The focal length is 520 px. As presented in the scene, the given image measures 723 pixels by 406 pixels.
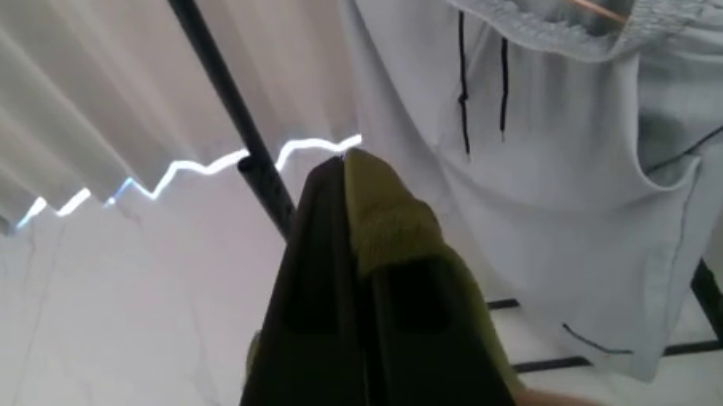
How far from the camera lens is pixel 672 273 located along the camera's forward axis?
0.57 m

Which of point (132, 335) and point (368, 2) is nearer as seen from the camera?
point (368, 2)

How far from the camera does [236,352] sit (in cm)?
125.3

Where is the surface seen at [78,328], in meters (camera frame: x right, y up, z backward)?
(-0.779, -0.349, -1.352)

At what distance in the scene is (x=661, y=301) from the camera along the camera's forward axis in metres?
0.63

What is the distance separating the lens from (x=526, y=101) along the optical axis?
49.8cm

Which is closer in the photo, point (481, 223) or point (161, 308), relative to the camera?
point (481, 223)

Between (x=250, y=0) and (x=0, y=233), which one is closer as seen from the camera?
(x=250, y=0)

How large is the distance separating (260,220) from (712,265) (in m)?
1.07

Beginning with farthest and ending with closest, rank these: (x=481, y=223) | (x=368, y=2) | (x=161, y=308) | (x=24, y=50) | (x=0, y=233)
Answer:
(x=0, y=233)
(x=161, y=308)
(x=24, y=50)
(x=481, y=223)
(x=368, y=2)

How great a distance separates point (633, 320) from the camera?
707 millimetres

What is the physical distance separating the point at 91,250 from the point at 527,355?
1235 millimetres

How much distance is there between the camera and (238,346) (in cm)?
126.0

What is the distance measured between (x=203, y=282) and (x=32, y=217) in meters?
0.73

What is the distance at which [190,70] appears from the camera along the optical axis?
1268mm

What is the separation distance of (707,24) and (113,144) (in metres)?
1.43

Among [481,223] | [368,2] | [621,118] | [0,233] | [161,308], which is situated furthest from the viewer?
[0,233]

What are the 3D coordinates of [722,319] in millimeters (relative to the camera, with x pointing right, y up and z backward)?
(714, -231, -1124)

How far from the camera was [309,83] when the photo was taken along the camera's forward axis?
1353 mm

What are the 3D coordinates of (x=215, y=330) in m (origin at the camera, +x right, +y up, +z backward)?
(-0.373, -0.326, -1.296)

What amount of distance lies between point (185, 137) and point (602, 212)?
3.963 ft

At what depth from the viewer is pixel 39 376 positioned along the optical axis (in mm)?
1287

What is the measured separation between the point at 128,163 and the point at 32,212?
1.422 feet
